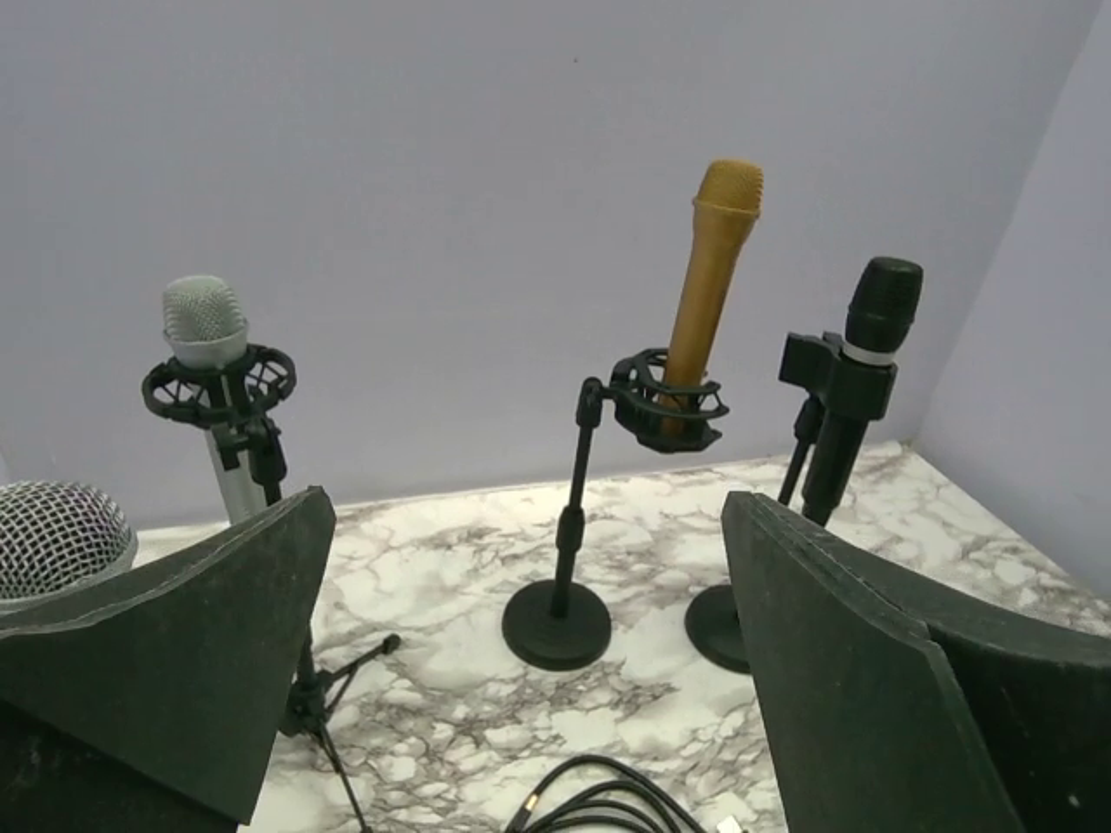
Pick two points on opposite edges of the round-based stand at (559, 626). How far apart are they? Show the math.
True size: about 10.8 cm
Edge pixels: (502, 618), (610, 634)
Size in the image = sqrt((610 - 502)^2 + (634 - 618)^2) = 109 px
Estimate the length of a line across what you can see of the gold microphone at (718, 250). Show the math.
True size: about 16.8 cm
Edge pixels: (695, 386), (734, 160)
Size in the image = sqrt((734 - 695)^2 + (386 - 160)^2) = 229 px
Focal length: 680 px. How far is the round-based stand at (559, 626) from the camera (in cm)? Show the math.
Distance = focal length * true size / size in the image = 680 * 10.8 / 109 = 67.4 cm
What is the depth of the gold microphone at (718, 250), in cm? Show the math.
Distance = focal length * true size / size in the image = 680 * 16.8 / 229 = 49.9 cm
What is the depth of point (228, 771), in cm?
10.3
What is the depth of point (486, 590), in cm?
72.1
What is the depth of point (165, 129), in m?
0.571
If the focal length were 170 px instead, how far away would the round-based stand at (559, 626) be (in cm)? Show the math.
Distance = focal length * true size / size in the image = 170 * 10.8 / 109 = 16.8 cm
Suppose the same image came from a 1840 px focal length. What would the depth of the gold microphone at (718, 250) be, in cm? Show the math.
Distance = focal length * true size / size in the image = 1840 * 16.8 / 229 = 135.0 cm
